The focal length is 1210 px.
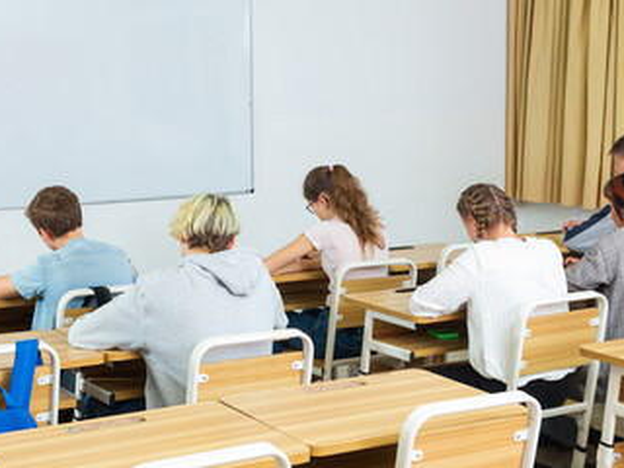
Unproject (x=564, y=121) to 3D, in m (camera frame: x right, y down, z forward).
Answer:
(1.50, -0.67, 7.35)

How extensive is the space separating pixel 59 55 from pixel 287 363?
3.48 metres

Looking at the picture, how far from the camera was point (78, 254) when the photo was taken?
377cm

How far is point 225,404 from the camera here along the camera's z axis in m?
2.63

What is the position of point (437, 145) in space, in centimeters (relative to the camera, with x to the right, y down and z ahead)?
(78, -55, 764)

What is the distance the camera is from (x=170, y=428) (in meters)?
2.42

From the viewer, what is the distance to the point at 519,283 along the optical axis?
3657 millimetres

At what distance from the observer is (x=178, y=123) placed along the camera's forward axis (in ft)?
21.6

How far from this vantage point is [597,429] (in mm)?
4405

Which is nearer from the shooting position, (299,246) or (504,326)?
(504,326)

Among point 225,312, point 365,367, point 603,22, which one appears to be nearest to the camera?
point 225,312

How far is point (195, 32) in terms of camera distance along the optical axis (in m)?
6.57

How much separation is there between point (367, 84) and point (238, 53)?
92 cm

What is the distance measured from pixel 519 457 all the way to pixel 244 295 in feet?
3.33

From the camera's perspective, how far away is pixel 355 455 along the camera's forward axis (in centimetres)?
288

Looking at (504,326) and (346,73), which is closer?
(504,326)

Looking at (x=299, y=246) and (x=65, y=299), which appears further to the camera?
(x=299, y=246)

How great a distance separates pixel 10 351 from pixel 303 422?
813 millimetres

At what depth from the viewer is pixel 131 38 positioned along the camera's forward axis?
6344 millimetres

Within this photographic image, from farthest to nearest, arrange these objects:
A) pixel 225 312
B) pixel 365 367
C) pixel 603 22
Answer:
pixel 603 22, pixel 365 367, pixel 225 312

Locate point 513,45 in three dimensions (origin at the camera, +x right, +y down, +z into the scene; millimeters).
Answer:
(1261, -1180, 7719)

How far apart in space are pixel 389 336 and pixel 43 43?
282 cm

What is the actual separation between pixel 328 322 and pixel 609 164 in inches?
118
